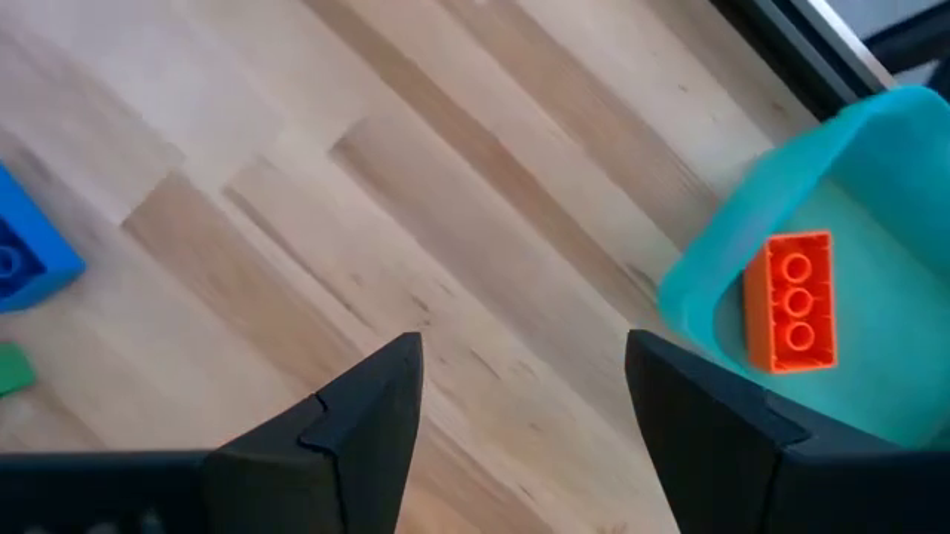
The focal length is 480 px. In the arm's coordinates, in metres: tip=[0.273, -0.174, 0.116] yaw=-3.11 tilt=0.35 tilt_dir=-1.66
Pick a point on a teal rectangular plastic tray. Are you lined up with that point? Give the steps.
Teal rectangular plastic tray: pixel (852, 183)
Where the gripper would land: (494, 301)
Offset right in the image ≈ 0.179 m
Offset up in the image ≈ 0.060 m
Image right, in the arm's axes = (cos(yaw), sin(yaw)) = (cos(-3.11), sin(-3.11)) = (-1.000, -0.032)
Image up, in the arm's axes = (-sin(yaw), cos(yaw)) = (0.032, -1.000)
Move = offset right × image right + offset up × image up = 0.179 × (-1.000, -0.032) + 0.060 × (0.032, -1.000) = (-0.177, -0.066) m
New position = tip + move = (0.273, -0.174) + (-0.177, -0.066) = (0.096, -0.240) m
Length of the move = √((-0.177)² + (-0.066)²) = 0.189 m
Lined up (within 0.02 m)? 0.189 ≥ 0.02, so no
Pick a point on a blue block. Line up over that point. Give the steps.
Blue block: pixel (40, 264)
Where the gripper would land: (494, 301)
Offset right in the image ≈ -0.193 m
Offset up in the image ≈ 0.018 m
Image right, in the arm's axes = (cos(yaw), sin(yaw)) = (cos(-3.11), sin(-3.11)) = (-1.000, -0.032)
Image up, in the arm's axes = (-sin(yaw), cos(yaw)) = (0.032, -1.000)
Move = offset right × image right + offset up × image up = -0.193 × (-1.000, -0.032) + 0.018 × (0.032, -1.000) = (0.194, -0.012) m
New position = tip + move = (0.273, -0.174) + (0.194, -0.012) = (0.467, -0.186) m
Length of the move = √(0.194² + (-0.012)²) = 0.194 m
Lined up already (within 0.02 m)? 0.194 ≥ 0.02, so no
